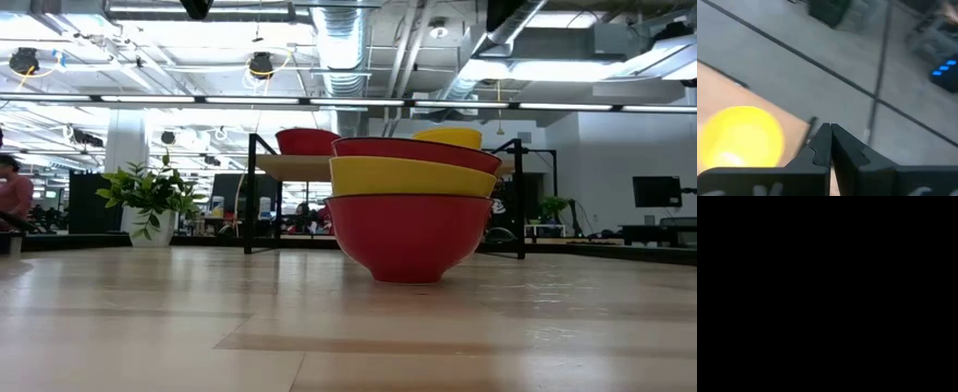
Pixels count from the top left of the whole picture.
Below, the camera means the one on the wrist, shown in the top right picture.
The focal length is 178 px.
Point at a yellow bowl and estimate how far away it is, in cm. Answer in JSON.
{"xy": [741, 136], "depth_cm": 29.6}
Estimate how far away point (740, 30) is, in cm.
199.1
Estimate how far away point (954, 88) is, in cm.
274.3
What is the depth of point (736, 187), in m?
0.037
